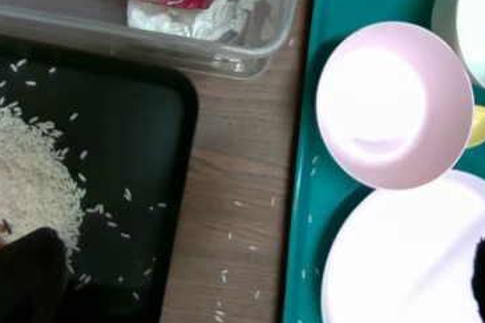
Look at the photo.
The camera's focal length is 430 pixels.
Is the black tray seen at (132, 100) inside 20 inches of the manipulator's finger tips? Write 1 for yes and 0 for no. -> 1
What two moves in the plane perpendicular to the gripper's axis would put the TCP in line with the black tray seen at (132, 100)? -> 4.0 inches left / 2.7 inches down
